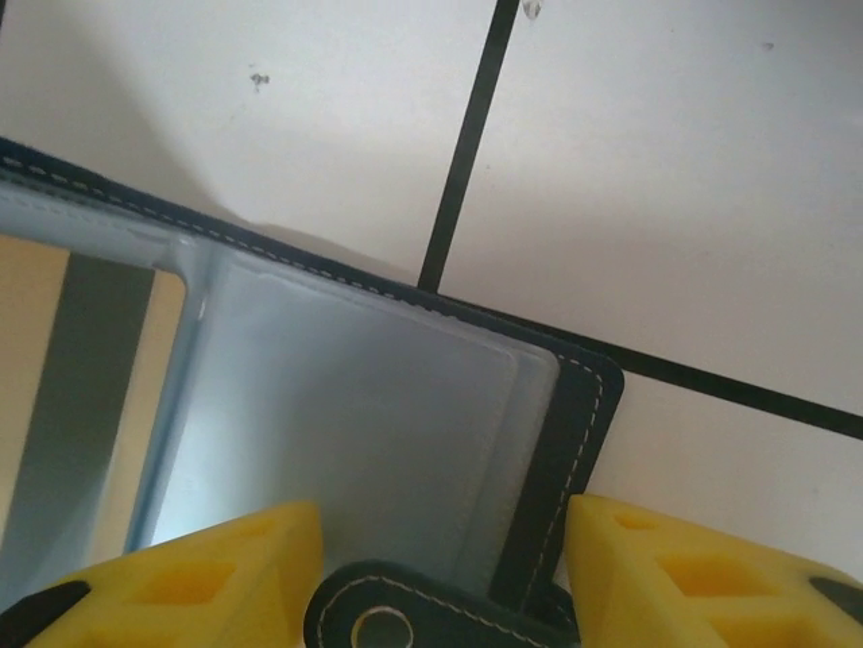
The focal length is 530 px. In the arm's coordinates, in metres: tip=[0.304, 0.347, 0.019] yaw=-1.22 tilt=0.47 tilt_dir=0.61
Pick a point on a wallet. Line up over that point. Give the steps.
Wallet: at (438, 425)
Where the gripper would land: (442, 526)
Error right in the picture ≈ 0.000 m
Error up in the picture ≈ 0.018 m
Picture right, in the arm's axes = (cos(yaw), sin(yaw)) = (cos(-1.22), sin(-1.22)) = (0.344, -0.939)
Picture up, in the arm's axes = (-sin(yaw), cos(yaw)) = (0.939, 0.344)
Move = error right × picture right + error up × picture up = 0.000 × (0.344, -0.939) + 0.018 × (0.939, 0.344) = (0.017, 0.006) m
Target = tip + move = (0.304, 0.347) + (0.017, 0.006) = (0.321, 0.353) m
Distance to move = √(0.017² + 0.006²) = 0.018 m
Lined up already (within 0.02 m)? 0.018 < 0.02, so yes
